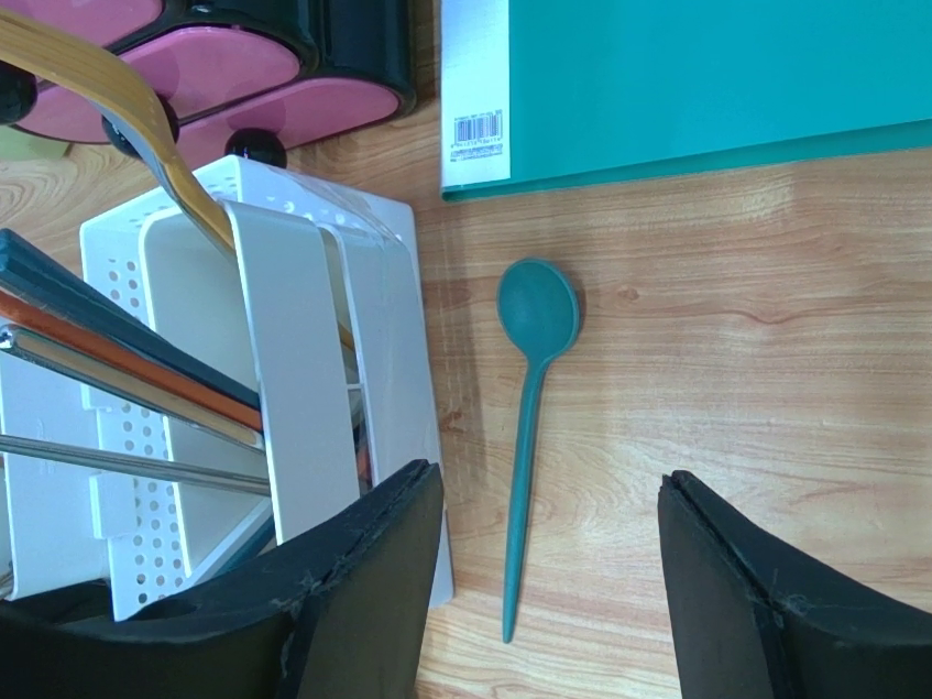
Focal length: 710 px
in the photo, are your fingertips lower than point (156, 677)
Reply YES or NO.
NO
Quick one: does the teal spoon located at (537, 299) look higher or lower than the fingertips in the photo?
higher
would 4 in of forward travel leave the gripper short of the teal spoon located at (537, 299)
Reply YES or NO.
YES
